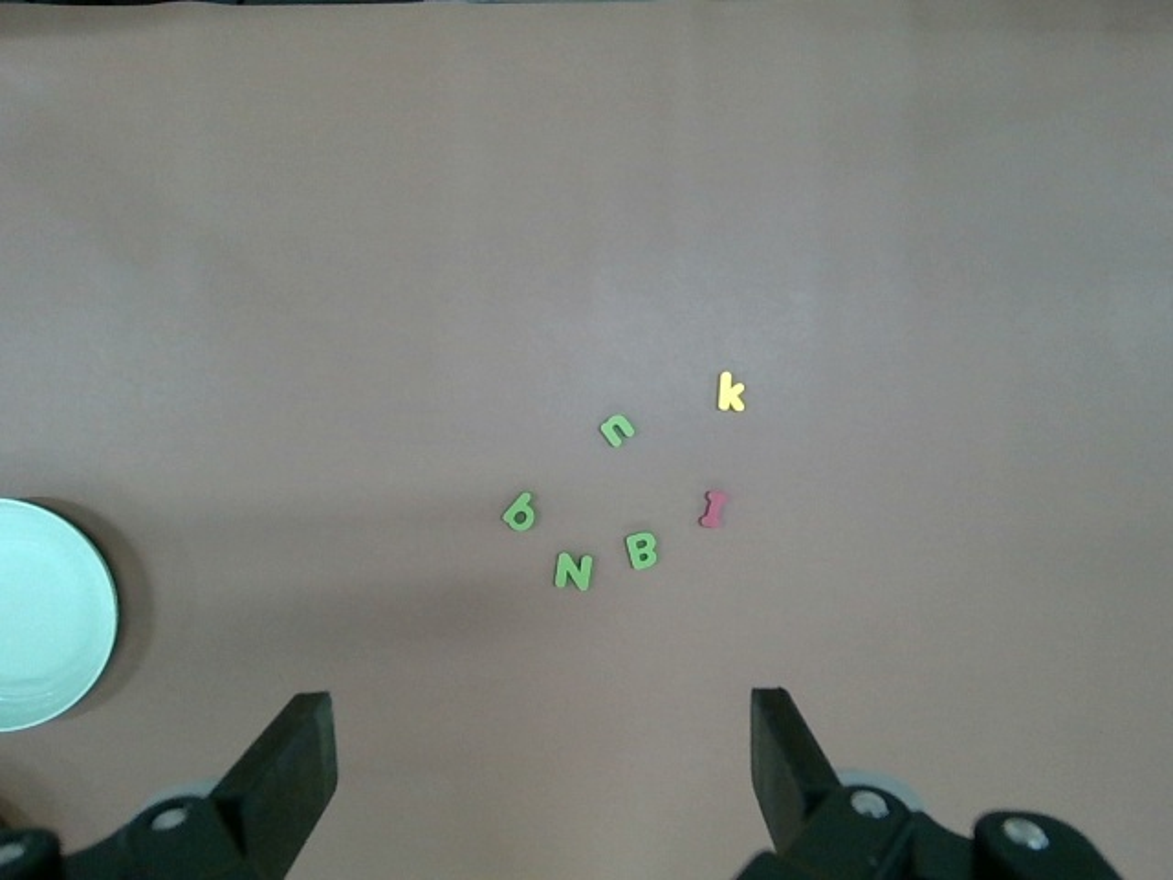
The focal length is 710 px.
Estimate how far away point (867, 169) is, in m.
0.626
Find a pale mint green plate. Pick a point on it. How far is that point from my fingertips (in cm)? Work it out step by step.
Where the fingertips would meet: at (543, 701), depth ≈ 16.4 cm
Pale mint green plate: at (59, 600), depth ≈ 61.0 cm
Ahead = object depth - fingertip depth = 61.0 - 16.4 = 44.6 cm
Right of the fingertips ≈ -45.0 cm
Down from the fingertips ≈ 7.7 cm
Distance = √(ahead² + right² + down²) = √(44.6² + (-45.0)² + 7.7²) = 63.8 cm
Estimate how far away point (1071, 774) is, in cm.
66.1
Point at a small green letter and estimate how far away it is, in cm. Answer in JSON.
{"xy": [519, 514], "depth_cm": 62.5}
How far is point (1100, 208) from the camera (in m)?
0.635
